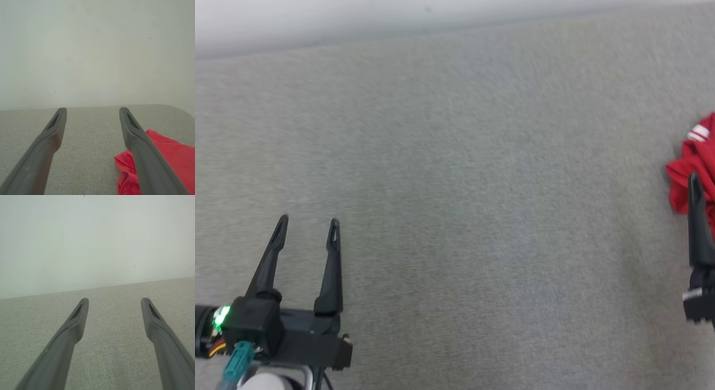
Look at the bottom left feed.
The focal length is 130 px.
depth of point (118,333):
20.7 centimetres.
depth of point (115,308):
26.7 centimetres.
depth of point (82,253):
47.5 centimetres.
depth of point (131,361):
16.7 centimetres.
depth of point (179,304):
26.6 centimetres.
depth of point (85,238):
45.4 centimetres.
